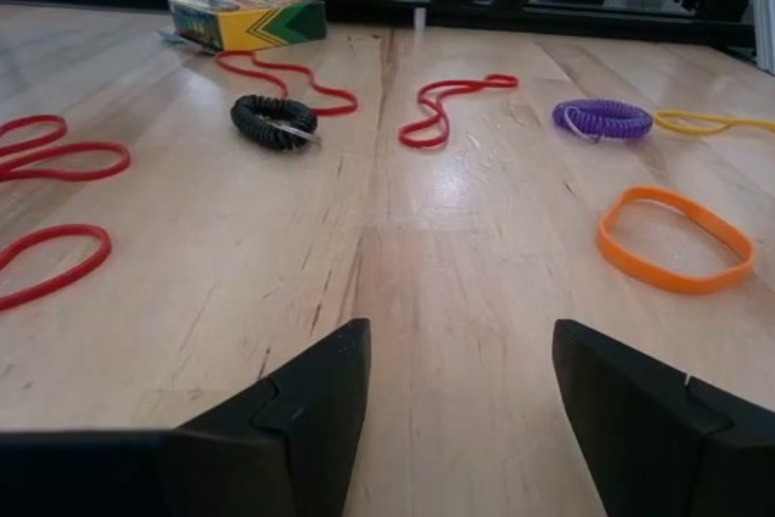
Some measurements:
1. An arrow drawn on the photo from the purple coil seen at x=599, y=119 to the black coil seen at x=257, y=109 points which way horizontally, right or left?
Left.
2. Suppose the frame gets spun around a half turn. Would the black coil seen at x=257, y=109 then be to the left or right of the purple coil seen at x=599, y=119?
Right.
